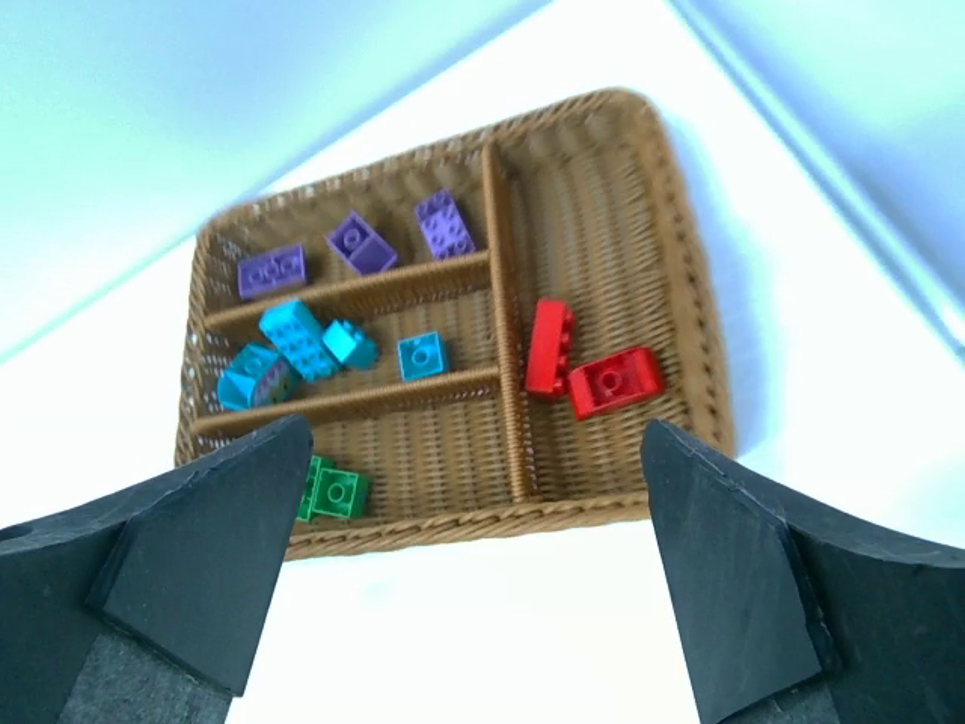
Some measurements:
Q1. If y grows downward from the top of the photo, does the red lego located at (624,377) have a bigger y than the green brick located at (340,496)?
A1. no

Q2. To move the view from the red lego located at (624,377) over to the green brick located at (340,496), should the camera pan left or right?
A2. left

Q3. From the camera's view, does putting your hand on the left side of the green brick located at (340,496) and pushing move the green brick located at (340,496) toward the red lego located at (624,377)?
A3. yes

